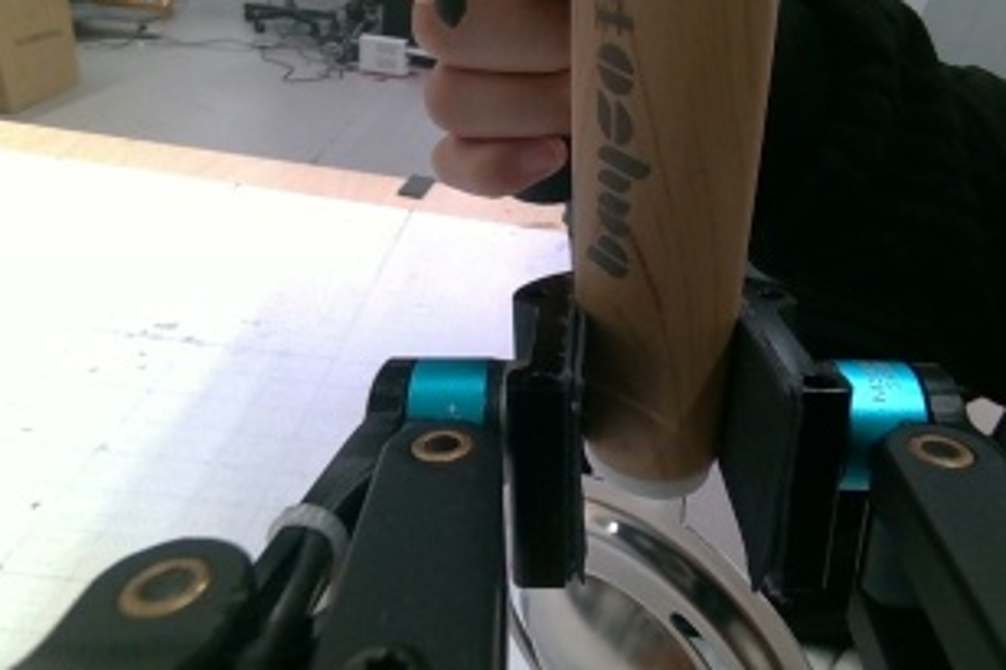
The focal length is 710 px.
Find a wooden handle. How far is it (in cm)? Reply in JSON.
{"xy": [687, 151], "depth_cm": 8.0}
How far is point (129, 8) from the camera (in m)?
3.232
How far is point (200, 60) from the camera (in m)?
2.913
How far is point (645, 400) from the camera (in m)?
0.093
